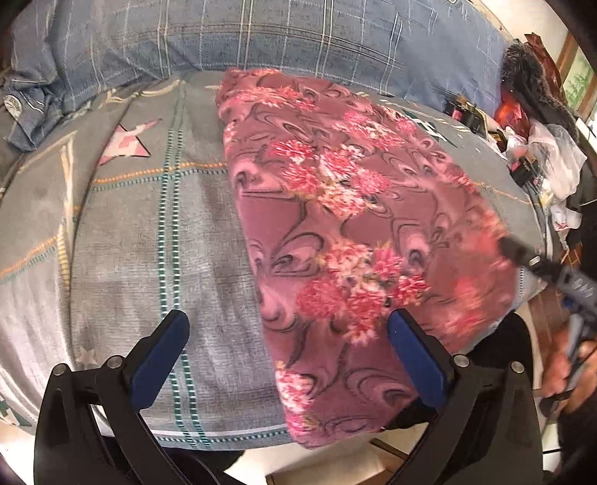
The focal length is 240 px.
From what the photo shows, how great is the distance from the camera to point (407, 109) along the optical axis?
14.67 inches

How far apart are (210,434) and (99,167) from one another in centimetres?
22.9

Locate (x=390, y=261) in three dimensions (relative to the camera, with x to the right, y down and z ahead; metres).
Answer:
(0.050, 0.011, 0.122)

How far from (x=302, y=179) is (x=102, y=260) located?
0.141 m

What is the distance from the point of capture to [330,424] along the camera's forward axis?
84mm

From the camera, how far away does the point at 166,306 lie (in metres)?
0.118

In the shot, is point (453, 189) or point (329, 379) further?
point (453, 189)

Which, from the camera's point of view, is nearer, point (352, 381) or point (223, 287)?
point (352, 381)

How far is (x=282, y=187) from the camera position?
0.405 ft

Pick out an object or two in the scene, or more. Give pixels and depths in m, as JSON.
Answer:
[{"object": "pink floral fleece garment", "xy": [338, 222], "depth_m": 0.123}, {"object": "grey patterned bed cover", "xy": [147, 229], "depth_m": 0.135}]

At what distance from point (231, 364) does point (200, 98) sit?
28.3 centimetres

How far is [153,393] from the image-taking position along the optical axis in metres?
0.060

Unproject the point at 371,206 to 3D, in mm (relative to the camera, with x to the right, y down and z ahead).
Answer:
(44, -22, 136)

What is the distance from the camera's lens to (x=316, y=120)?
167 mm

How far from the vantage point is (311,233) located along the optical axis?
11.5cm

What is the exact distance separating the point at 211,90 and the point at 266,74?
111 mm

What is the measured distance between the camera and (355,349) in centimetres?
10.1

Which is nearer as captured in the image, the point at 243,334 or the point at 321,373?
the point at 321,373
